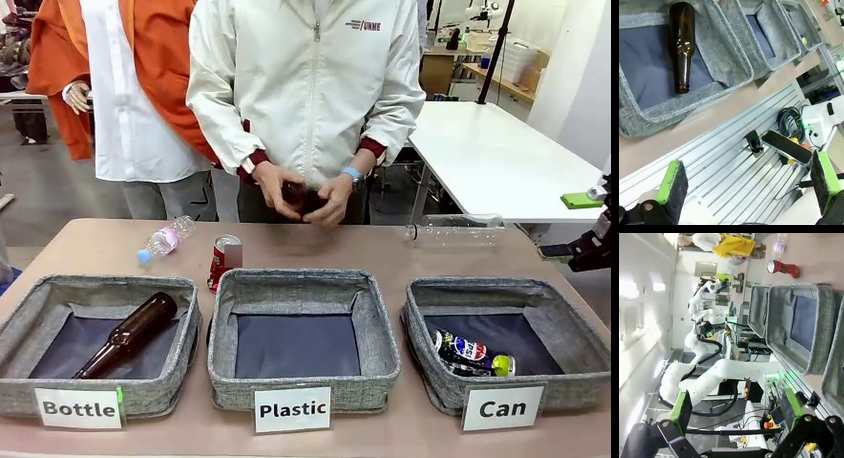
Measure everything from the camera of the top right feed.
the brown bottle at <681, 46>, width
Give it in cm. 4.7cm
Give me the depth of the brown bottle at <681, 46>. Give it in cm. 41.4cm
